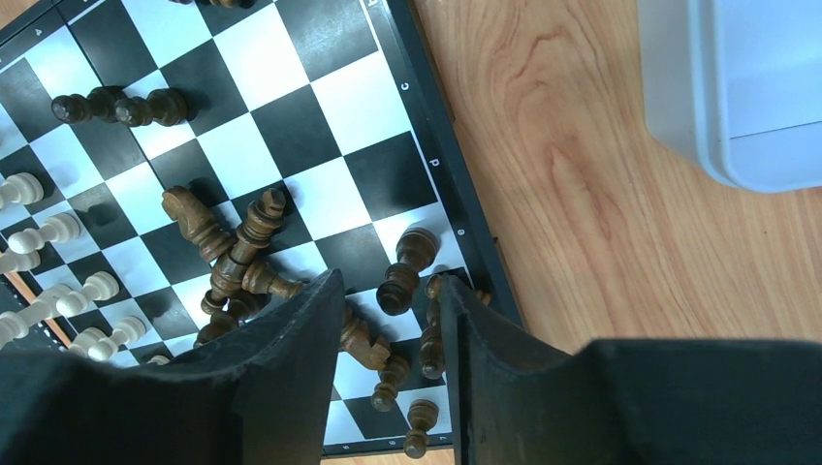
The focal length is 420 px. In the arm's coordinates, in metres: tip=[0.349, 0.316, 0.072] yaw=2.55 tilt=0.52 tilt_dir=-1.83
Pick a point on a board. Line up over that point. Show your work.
Board: at (303, 75)
Spot straight below the gripper: (390, 280)
Error right in the picture: about -0.042 m
Error up in the picture: about 0.068 m
Picture right, in the arm's axes = (cos(yaw), sin(yaw)) = (cos(2.55), sin(2.55)) = (-0.830, 0.558)
Picture up, in the arm's axes = (-sin(yaw), cos(yaw)) = (-0.558, -0.830)
Move = error right * picture right + error up * picture up = -0.042 * (-0.830, 0.558) + 0.068 * (-0.558, -0.830) = (-0.003, -0.080) m
Target = tip + move = (0.349, 0.316) + (-0.003, -0.080) = (0.346, 0.236) m
Length of the move = sqrt((-0.003)^2 + (-0.080)^2) = 0.080 m
Lined up before moving (within 0.02 m)? 0.080 >= 0.02, so no
